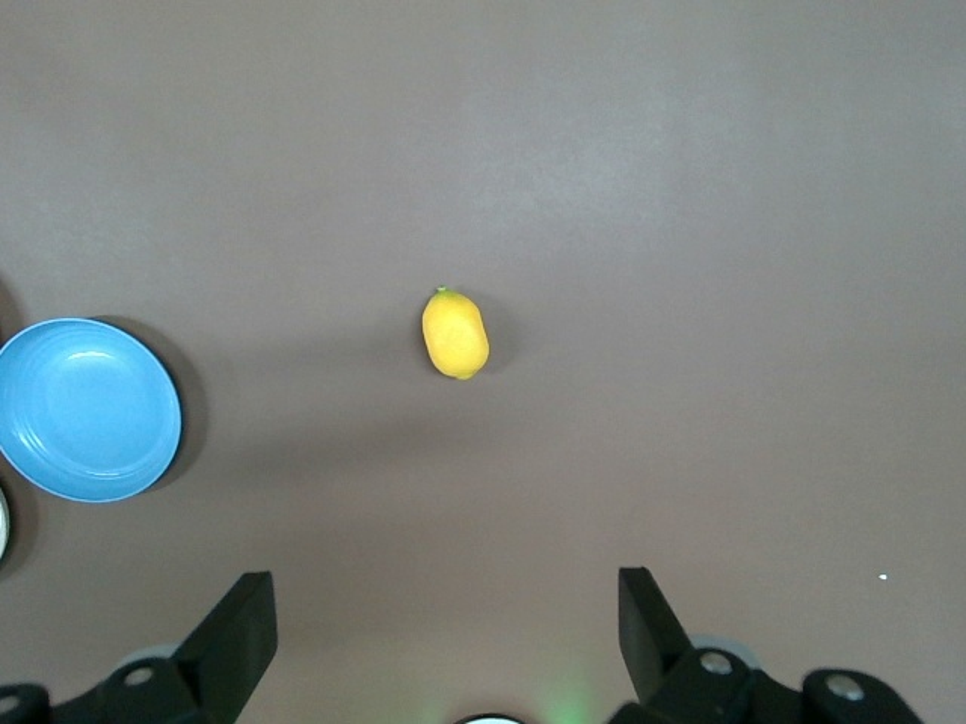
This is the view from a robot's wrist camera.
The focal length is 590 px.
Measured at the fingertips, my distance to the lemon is 39.7 cm.
